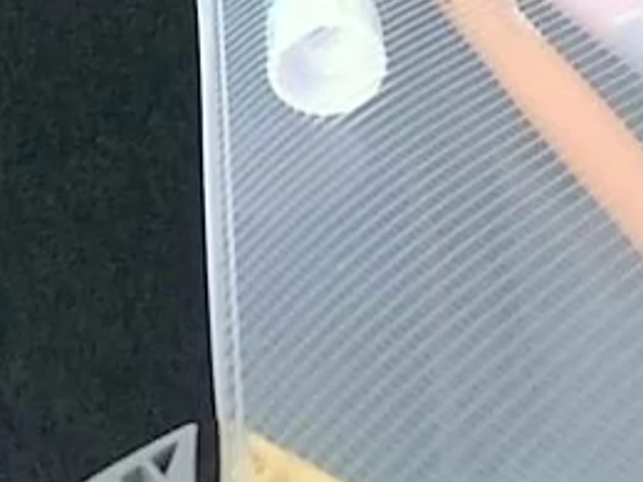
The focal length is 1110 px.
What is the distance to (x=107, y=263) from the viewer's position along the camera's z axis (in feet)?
0.876

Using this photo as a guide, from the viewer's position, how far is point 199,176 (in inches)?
10.49

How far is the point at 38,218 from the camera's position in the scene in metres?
0.267

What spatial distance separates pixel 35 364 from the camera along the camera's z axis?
268 millimetres

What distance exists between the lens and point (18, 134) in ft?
0.872

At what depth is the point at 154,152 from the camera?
0.266 m

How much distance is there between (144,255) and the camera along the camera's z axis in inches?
10.52

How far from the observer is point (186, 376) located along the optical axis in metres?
0.268

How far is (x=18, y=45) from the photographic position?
0.265 metres
